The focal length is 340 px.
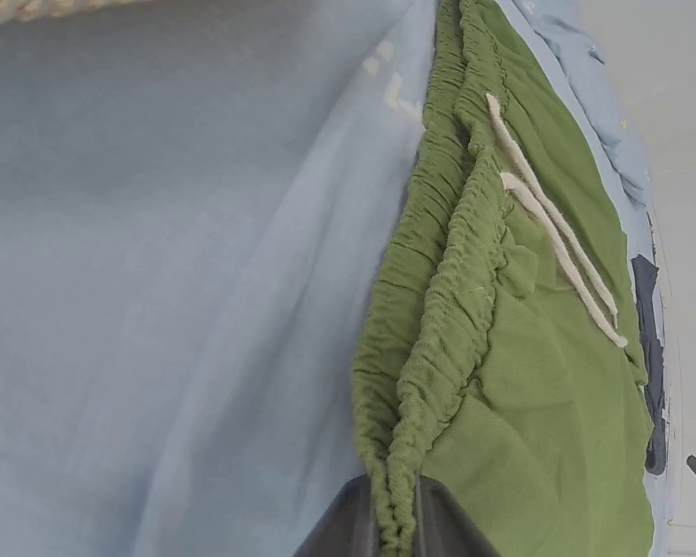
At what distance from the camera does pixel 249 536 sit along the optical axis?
0.07 meters

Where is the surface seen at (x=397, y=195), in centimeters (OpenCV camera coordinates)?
(1.9, -3.3, 13.0)

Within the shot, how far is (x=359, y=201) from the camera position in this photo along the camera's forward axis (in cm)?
12.0

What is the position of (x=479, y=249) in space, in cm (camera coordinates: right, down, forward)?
(4.7, -1.1, 11.7)

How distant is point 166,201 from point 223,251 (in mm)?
20

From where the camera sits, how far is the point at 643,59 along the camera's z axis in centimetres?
106.1

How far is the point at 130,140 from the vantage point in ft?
0.26

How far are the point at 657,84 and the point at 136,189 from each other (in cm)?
208.5

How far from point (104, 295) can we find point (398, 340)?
79 mm

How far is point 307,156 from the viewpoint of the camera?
11.0 cm

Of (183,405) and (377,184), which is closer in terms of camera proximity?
(183,405)

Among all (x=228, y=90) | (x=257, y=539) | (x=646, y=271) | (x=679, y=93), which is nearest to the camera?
(x=257, y=539)

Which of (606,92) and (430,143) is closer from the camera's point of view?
(430,143)

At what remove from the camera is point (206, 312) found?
82 millimetres

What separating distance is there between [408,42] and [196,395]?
192 mm

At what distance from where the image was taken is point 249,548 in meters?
0.07

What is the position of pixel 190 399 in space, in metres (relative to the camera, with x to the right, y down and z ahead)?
(-0.038, 0.028, 0.075)

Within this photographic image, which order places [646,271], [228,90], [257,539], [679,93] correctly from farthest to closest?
[679,93]
[646,271]
[228,90]
[257,539]

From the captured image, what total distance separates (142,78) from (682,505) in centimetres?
117.0

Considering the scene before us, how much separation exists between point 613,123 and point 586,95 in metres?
0.12

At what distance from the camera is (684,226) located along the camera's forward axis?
2.657 ft

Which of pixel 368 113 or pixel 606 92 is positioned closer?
pixel 368 113

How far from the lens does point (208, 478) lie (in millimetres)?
72
